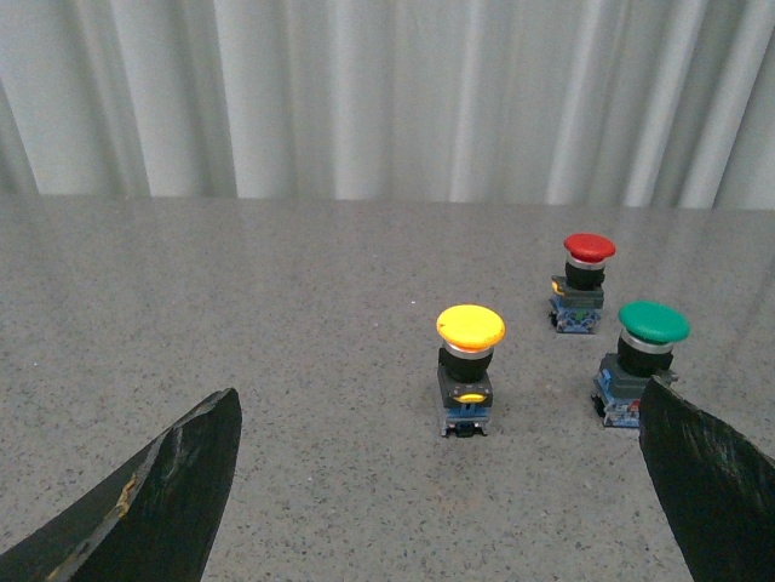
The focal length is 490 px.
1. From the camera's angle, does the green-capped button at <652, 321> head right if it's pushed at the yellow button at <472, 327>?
no
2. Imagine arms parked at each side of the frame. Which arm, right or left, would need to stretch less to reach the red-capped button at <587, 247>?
right
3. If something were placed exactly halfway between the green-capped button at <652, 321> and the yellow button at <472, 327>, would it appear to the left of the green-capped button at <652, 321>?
yes
